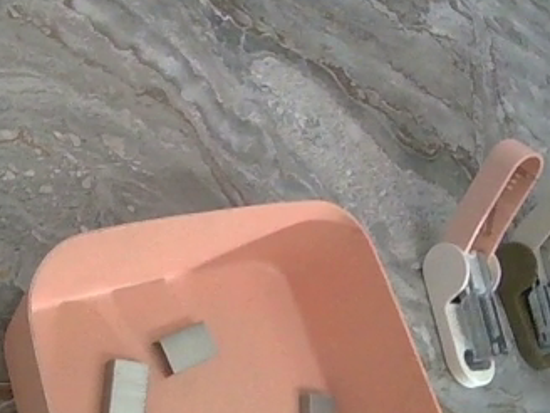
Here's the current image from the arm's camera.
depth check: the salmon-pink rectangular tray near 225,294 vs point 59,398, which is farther The salmon-pink rectangular tray near 225,294 is more distant.
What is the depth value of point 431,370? 303mm, roughly.
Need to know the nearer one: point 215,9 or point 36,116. Point 36,116 is nearer.
